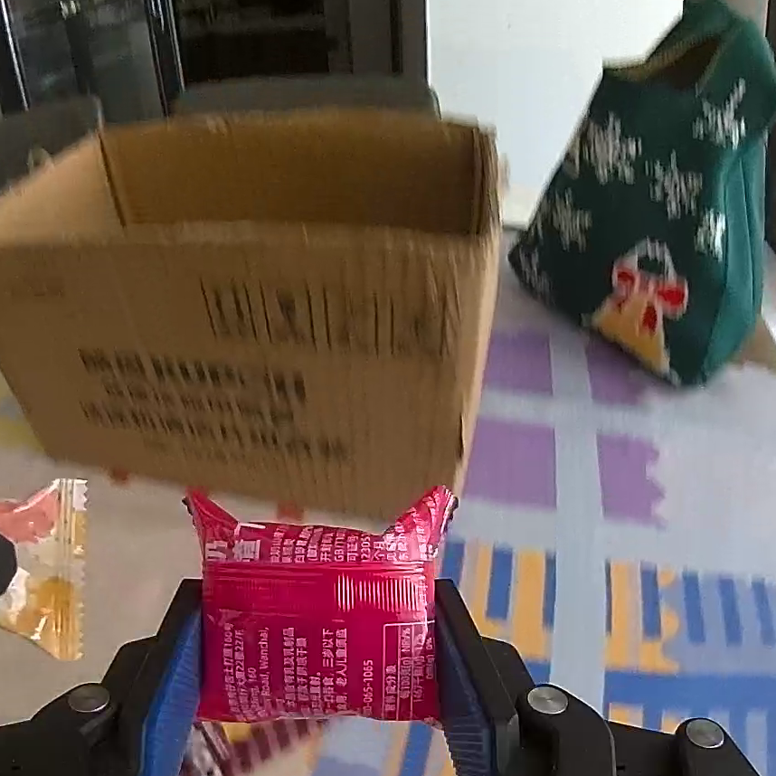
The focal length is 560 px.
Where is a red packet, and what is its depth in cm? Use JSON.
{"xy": [317, 617], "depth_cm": 9.4}
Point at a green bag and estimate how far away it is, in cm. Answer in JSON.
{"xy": [660, 201], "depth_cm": 25.4}
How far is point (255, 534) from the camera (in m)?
0.103
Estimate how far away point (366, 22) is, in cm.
119.4
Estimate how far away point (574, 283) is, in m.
0.325
